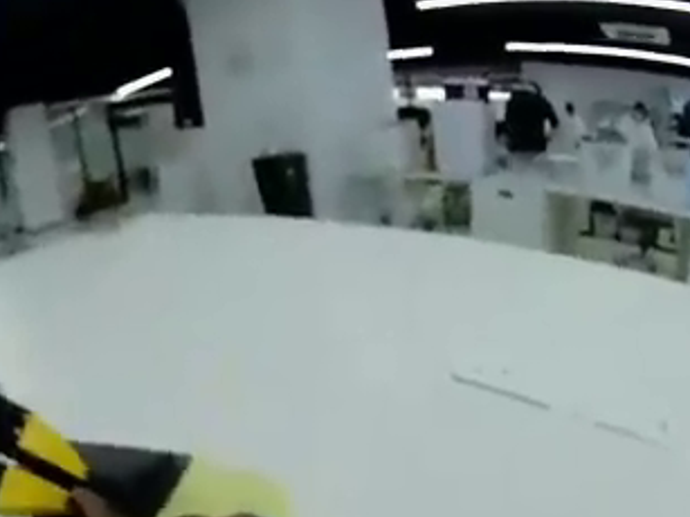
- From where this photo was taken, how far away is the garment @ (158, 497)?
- about 8.7 inches
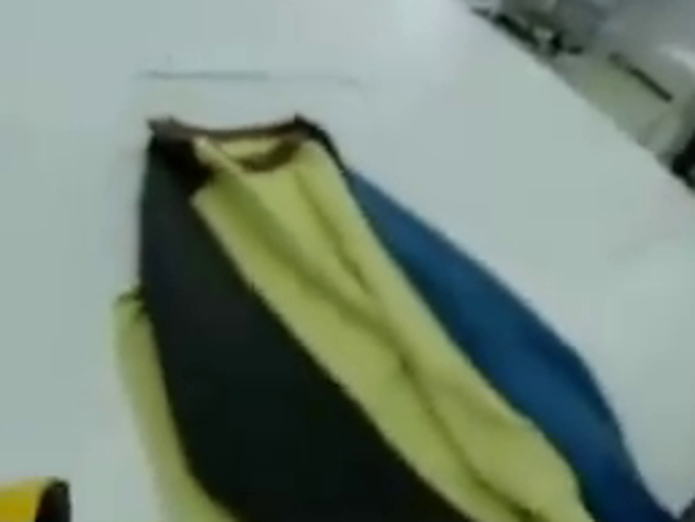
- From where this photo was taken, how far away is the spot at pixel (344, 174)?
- about 18.9 inches
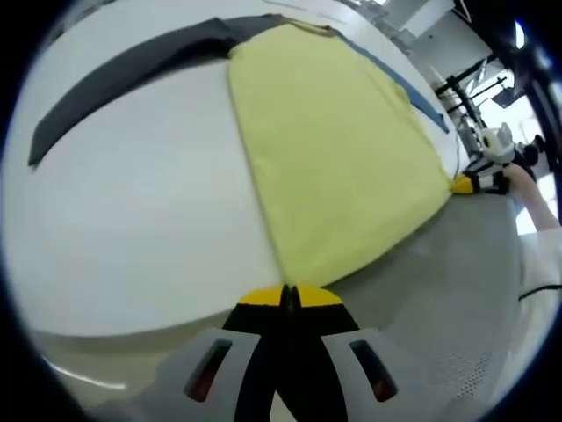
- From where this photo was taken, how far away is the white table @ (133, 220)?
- about 3.6 inches
